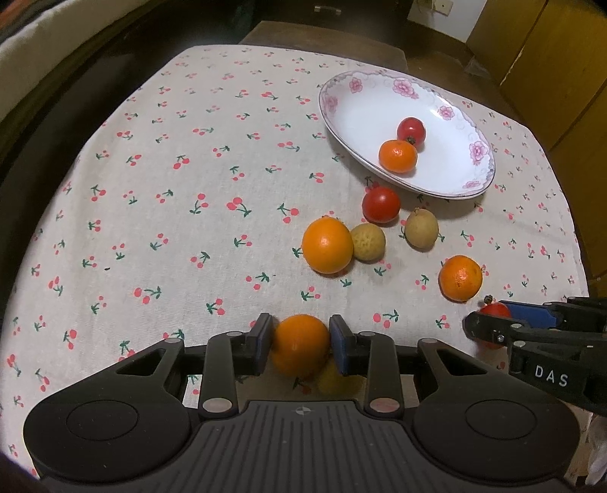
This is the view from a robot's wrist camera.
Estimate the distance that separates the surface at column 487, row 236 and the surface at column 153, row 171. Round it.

31 cm

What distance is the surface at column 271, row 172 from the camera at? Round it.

22 cm

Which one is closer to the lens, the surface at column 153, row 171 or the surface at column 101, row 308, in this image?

The surface at column 101, row 308

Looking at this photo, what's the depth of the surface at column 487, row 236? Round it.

23 cm

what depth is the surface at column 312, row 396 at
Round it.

16 cm

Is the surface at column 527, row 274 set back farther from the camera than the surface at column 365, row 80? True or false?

False

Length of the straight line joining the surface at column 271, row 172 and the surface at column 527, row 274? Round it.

27 cm

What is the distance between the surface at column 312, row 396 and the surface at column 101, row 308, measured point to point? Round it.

15 cm

